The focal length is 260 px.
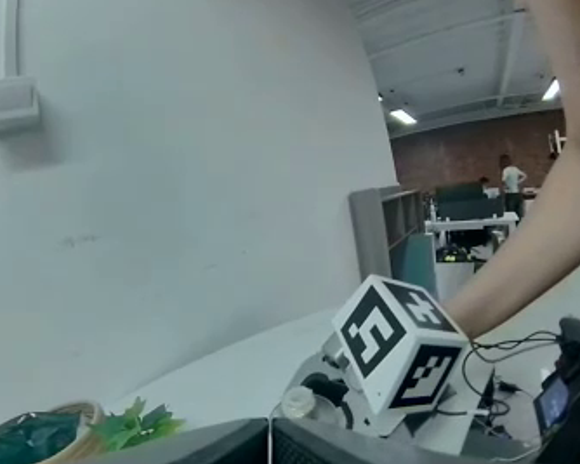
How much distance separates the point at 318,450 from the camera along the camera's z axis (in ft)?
0.216

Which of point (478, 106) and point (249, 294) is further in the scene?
point (478, 106)

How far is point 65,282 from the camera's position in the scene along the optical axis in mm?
361

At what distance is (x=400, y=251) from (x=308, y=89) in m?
0.925

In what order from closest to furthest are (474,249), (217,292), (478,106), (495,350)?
(495,350) → (217,292) → (474,249) → (478,106)

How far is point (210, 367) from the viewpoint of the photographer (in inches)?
18.60

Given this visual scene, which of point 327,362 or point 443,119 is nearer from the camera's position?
point 327,362

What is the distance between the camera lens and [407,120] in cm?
482.4

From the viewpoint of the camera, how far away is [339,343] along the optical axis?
0.206 m

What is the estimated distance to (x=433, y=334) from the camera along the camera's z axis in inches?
6.00

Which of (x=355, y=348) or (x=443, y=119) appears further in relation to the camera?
(x=443, y=119)

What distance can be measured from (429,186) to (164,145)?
5.365m

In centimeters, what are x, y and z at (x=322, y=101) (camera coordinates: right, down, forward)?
(14.7, -58.4, 115.2)

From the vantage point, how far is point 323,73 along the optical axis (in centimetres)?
121.4

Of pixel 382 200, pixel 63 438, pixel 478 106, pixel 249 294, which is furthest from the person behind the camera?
pixel 478 106

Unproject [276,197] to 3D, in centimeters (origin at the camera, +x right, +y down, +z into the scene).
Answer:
(-4.0, -11.0, 83.2)

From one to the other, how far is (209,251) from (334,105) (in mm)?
1001

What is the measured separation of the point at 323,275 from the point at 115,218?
0.746 metres

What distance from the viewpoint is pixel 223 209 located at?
0.664 meters

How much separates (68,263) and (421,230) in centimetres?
182.7

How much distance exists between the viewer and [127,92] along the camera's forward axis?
50.0cm

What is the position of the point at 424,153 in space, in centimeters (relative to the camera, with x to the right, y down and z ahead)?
(267.5, -161.9, 505.7)

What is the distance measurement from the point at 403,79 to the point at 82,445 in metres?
4.759
